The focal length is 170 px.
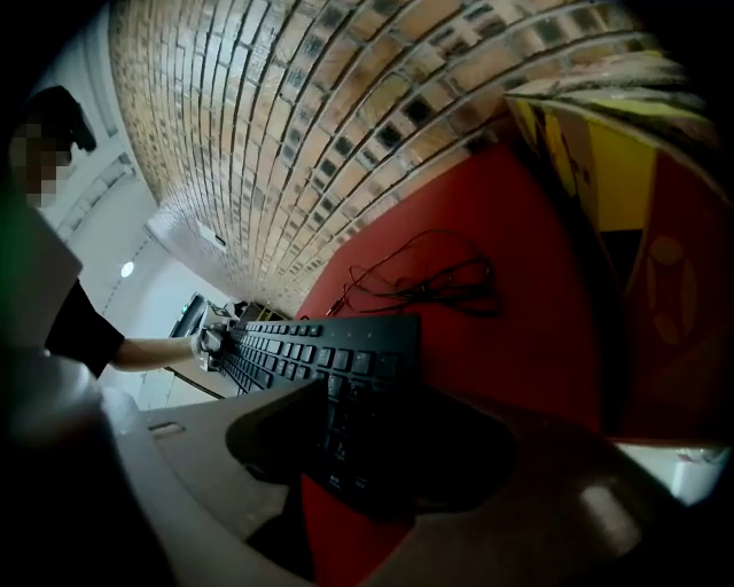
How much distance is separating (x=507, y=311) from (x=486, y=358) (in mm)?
33

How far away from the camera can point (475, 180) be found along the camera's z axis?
20.0 centimetres

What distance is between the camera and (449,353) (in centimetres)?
10.7

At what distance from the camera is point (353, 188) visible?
1.384ft

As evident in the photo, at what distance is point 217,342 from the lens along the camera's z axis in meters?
0.29

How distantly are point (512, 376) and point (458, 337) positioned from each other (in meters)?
0.04

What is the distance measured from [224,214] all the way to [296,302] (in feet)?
3.53

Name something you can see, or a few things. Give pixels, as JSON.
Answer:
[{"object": "keyboard", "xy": [311, 345]}]

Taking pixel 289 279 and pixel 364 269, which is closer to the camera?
pixel 364 269

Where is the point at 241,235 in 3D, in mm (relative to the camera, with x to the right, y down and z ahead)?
(-788, -365, 897)

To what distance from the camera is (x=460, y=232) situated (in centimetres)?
16.8

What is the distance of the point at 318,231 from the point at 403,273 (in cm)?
53.3

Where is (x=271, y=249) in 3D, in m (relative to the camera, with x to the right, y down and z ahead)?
(-0.569, -0.263, 0.912)

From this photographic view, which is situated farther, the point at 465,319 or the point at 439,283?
the point at 439,283

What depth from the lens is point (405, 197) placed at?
39.3cm

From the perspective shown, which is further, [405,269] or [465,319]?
[405,269]

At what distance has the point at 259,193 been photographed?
1.787 ft

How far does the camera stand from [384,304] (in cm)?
19.9
